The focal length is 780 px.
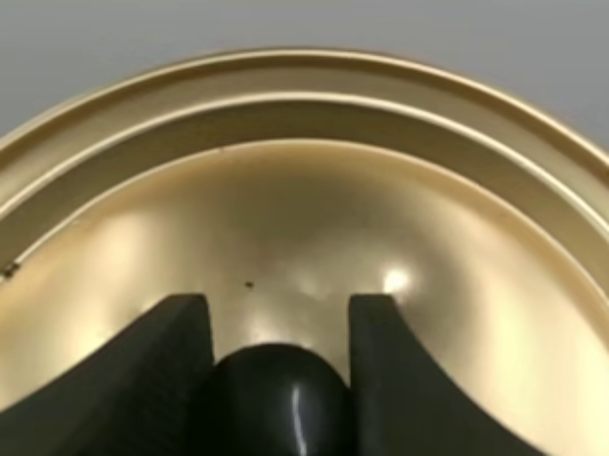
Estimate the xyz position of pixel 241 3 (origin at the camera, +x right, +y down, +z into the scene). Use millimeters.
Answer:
(-30, -106, 361)

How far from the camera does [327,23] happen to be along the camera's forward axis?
0.368m

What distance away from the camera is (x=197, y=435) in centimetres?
12.1

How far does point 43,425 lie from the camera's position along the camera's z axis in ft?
0.281

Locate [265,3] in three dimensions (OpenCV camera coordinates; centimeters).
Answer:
(-1.9, -10.7, 36.2)

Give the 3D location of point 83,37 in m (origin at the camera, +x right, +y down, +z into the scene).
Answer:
(-0.103, -0.090, 0.364)

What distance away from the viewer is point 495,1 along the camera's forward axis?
371mm

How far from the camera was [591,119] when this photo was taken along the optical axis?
1.341 ft

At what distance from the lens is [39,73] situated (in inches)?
14.63

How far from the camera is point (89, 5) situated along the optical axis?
1.170ft

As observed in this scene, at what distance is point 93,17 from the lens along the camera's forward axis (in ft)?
1.179

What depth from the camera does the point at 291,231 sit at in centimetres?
15.9
